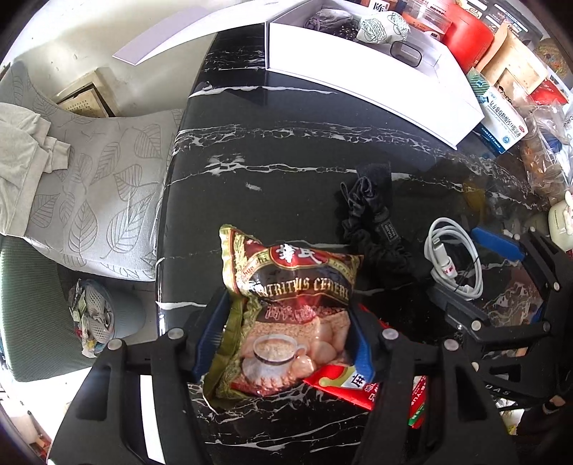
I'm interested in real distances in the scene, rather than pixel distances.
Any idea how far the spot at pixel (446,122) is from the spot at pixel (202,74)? 29.5 cm
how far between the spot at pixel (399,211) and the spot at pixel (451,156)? 13.1 cm
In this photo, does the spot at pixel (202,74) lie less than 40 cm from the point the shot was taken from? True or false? true
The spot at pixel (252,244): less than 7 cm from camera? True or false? false
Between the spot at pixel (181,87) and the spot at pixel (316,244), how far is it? 77.6 cm
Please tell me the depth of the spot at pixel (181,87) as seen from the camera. 59.4 cm
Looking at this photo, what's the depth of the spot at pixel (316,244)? 15.8 cm
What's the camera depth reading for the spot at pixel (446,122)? 17.6 cm
